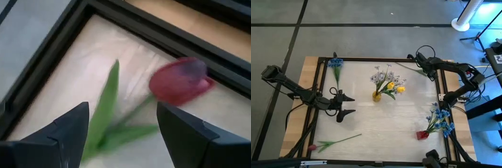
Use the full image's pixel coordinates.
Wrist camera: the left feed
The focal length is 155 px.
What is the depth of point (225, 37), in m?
0.158
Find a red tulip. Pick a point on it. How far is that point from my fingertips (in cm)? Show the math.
Where the fingertips would meet: pixel (125, 107), depth ~ 10.9 cm
Red tulip: pixel (180, 81), depth ~ 13.4 cm
Ahead = object depth - fingertip depth = 13.4 - 10.9 = 2.5 cm
Right of the fingertips ~ 5.0 cm
Down from the fingertips ~ -1.8 cm
Distance = sqrt(ahead**2 + right**2 + down**2) = sqrt(2.5**2 + 5.0**2 + (-1.8)**2) = 5.9 cm
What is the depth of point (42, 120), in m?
0.190
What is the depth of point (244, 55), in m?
0.152
